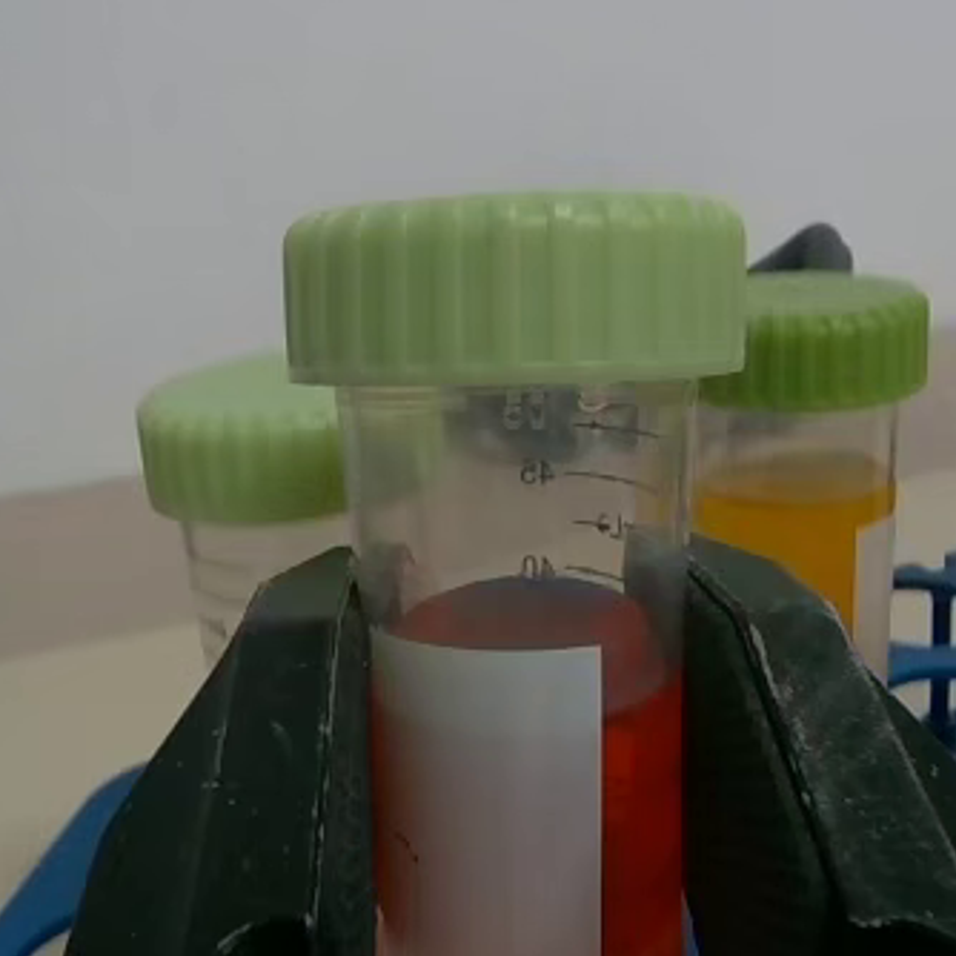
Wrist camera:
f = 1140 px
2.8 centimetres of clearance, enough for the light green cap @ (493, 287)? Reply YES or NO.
YES
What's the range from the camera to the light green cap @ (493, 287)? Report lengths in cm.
Estimated at 7 centimetres.
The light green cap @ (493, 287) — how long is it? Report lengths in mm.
31 millimetres, roughly.
